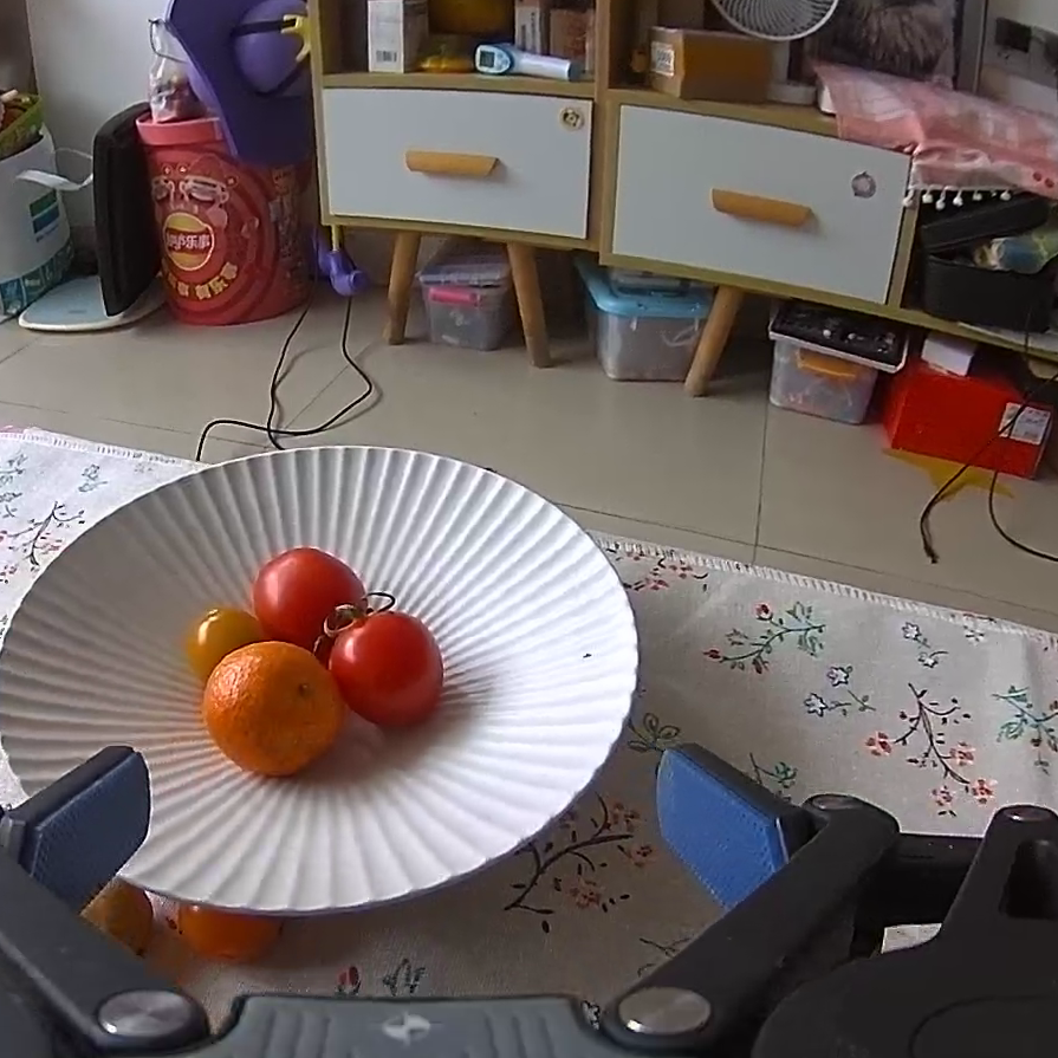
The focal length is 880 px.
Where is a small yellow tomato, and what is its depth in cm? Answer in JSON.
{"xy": [225, 638], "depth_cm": 27.6}
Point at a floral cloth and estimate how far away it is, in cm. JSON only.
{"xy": [1003, 731], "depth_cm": 26.2}
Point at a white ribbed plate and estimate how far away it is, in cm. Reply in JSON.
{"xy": [530, 577], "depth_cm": 29.4}
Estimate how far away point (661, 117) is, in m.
0.87
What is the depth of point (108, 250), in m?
1.19
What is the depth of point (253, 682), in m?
0.24
